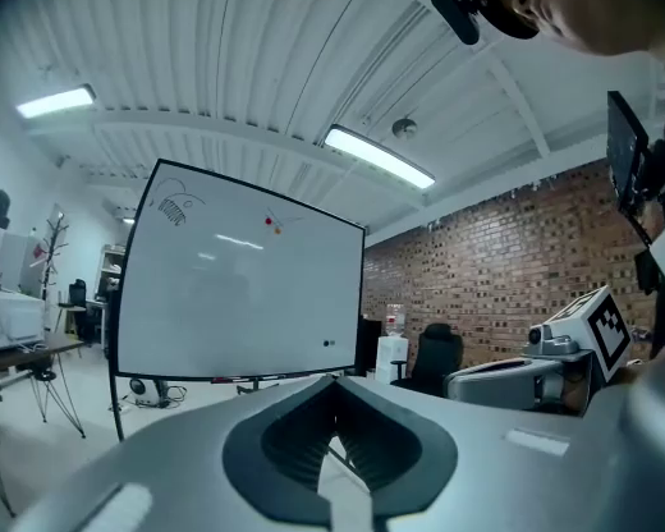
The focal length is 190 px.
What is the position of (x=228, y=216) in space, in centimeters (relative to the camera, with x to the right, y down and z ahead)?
(-46.0, -22.5, 79.8)

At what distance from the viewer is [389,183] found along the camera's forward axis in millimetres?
2466

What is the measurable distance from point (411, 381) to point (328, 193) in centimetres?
266.8

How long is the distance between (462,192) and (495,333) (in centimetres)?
173.1

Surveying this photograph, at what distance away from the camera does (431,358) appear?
1867 mm

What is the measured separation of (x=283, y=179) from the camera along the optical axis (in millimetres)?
2694

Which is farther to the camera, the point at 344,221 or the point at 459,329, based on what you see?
the point at 459,329

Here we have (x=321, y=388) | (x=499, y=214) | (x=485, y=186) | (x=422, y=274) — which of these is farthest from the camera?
(x=422, y=274)

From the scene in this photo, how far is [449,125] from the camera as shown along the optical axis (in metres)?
1.51

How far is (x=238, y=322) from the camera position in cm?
75.7

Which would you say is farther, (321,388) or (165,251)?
(165,251)

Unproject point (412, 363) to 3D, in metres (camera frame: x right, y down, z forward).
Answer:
(1.085, 1.311, 2.294)

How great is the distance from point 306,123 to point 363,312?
10.141ft

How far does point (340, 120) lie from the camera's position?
5.573ft

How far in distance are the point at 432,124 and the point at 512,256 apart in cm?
150.4

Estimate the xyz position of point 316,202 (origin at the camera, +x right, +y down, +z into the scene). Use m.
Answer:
(-0.261, -1.042, 3.121)

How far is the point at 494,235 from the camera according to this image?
171.1 cm

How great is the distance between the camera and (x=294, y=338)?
35.25 inches

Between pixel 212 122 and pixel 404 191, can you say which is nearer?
pixel 212 122

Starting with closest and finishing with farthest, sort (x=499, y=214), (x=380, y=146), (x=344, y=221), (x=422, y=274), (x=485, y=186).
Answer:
(x=344, y=221) → (x=380, y=146) → (x=499, y=214) → (x=485, y=186) → (x=422, y=274)

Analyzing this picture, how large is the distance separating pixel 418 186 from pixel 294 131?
143.9 cm

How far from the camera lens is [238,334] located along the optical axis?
74.8 cm

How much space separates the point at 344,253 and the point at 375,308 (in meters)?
2.38
